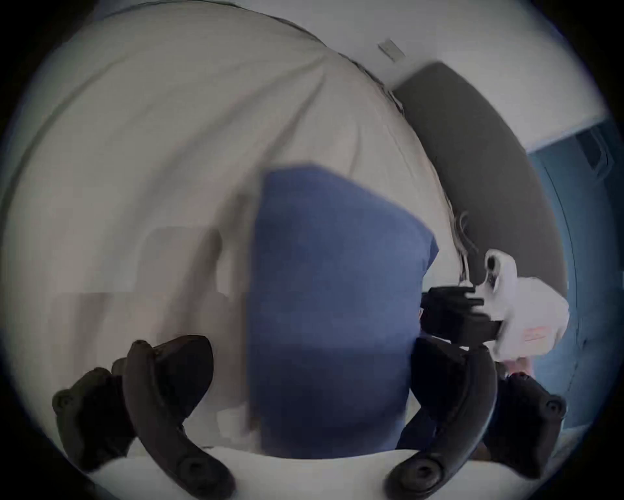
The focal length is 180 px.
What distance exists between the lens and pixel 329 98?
27.9cm

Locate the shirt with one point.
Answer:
[333, 305]

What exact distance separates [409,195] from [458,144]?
70.5cm

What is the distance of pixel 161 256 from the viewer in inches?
3.43

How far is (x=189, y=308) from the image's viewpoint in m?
0.091

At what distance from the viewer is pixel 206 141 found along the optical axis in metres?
0.121

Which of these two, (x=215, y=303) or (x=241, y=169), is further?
(x=241, y=169)

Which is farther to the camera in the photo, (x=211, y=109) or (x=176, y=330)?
(x=211, y=109)

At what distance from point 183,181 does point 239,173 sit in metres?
0.045

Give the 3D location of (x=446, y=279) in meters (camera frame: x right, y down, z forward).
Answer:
(0.338, 0.073, 0.388)

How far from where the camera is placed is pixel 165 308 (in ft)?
0.270

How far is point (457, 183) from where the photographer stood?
2.134 ft

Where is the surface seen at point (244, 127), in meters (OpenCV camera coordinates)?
(-0.066, -0.120, 0.147)

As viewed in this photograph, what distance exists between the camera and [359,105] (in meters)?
0.366

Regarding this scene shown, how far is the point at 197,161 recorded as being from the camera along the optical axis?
114mm

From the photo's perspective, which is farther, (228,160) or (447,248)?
(447,248)

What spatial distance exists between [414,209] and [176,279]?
1.324 ft

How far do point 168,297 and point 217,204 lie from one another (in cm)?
7.0
